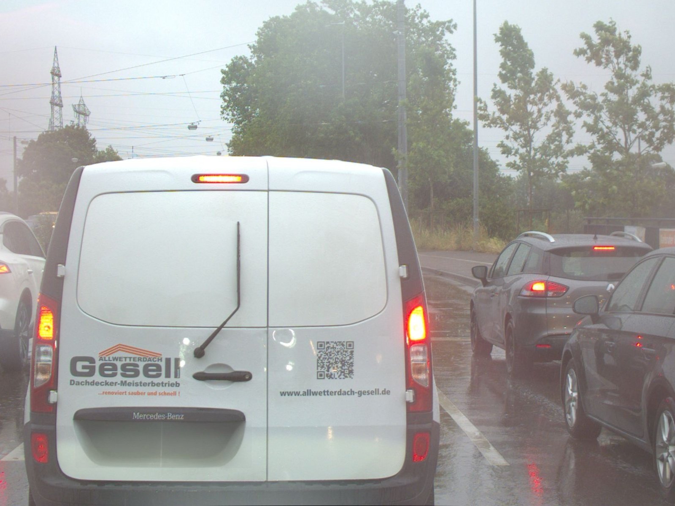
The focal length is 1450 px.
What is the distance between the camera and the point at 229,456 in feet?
18.8

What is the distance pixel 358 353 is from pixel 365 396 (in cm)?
17

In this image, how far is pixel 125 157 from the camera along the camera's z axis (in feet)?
18.9

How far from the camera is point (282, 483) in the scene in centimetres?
574

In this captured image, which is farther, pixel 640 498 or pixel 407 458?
pixel 640 498

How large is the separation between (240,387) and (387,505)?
744 millimetres

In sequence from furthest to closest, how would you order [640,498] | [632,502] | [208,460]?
[632,502] > [640,498] > [208,460]

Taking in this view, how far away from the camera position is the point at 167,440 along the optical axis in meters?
5.75

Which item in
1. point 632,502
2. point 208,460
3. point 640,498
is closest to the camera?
point 208,460

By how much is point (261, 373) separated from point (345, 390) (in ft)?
1.13

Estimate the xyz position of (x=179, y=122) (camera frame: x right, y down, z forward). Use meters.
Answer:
(-0.63, -0.52, 5.78)

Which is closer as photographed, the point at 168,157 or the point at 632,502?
the point at 168,157

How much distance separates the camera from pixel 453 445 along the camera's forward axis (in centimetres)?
581

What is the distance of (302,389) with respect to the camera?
577 centimetres

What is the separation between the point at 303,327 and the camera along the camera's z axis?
578cm

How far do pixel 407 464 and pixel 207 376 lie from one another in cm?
88

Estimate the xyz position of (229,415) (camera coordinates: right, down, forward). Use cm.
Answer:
(-43, 64, 576)

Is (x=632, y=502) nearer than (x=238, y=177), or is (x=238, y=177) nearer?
(x=238, y=177)

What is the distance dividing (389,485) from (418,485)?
4.6 inches

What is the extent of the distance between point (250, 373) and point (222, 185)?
76 cm

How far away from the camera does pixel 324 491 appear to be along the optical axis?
5791mm

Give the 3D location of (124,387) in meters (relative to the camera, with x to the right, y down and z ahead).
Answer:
(-0.85, 0.53, 5.76)

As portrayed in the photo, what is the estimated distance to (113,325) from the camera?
5768mm
